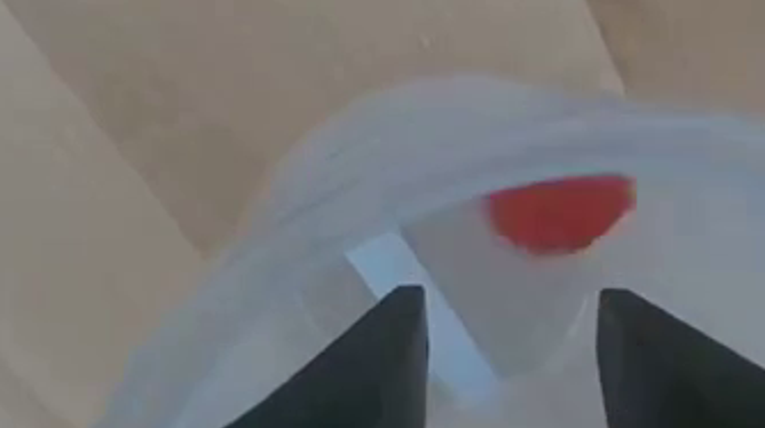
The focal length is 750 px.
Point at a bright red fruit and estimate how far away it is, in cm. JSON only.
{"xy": [557, 214], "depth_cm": 16.0}
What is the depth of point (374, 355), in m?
0.08
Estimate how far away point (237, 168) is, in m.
0.15
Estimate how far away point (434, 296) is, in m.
0.16
